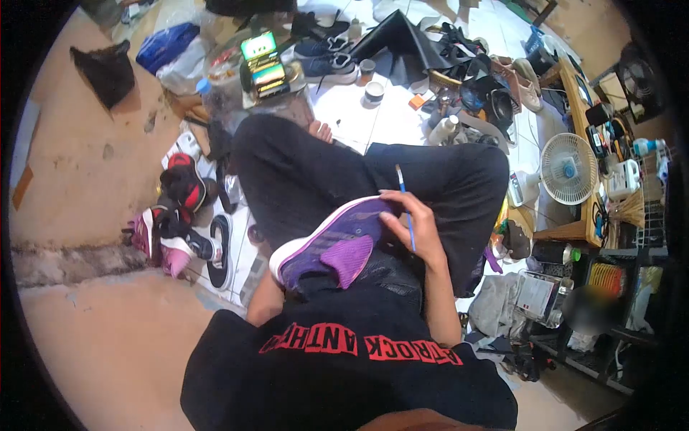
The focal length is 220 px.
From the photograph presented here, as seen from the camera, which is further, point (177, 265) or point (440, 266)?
point (177, 265)

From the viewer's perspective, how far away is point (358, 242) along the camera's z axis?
0.376 metres

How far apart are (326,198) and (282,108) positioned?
28.7 centimetres

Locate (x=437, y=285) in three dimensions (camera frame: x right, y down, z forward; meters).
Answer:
(0.169, 0.136, 0.367)

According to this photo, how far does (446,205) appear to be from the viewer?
15.80 inches

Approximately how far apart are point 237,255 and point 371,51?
0.912m

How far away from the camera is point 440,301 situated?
0.372 meters

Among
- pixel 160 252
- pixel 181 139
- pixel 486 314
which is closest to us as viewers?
pixel 160 252

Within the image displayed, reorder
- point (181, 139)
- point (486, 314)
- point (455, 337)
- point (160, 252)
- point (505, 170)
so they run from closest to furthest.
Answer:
1. point (505, 170)
2. point (455, 337)
3. point (160, 252)
4. point (486, 314)
5. point (181, 139)

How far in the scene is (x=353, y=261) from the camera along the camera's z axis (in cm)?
36.0

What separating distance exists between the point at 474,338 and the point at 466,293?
8.27 inches

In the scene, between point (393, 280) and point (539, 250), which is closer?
point (393, 280)

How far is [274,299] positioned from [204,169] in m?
0.558

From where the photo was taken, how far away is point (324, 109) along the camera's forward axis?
690 millimetres

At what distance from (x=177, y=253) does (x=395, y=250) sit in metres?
0.598

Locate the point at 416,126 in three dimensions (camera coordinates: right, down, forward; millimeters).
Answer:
(239, -286, 678)

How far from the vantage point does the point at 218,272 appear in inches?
24.26

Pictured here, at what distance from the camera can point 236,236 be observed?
2.180 ft

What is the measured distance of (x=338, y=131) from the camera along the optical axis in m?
0.684

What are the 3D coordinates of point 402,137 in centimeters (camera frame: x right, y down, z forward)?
(18.7, -24.4, 68.2)

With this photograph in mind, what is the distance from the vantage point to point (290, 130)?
0.334m

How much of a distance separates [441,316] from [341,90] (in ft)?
2.436

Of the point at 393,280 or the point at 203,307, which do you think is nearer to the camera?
the point at 393,280
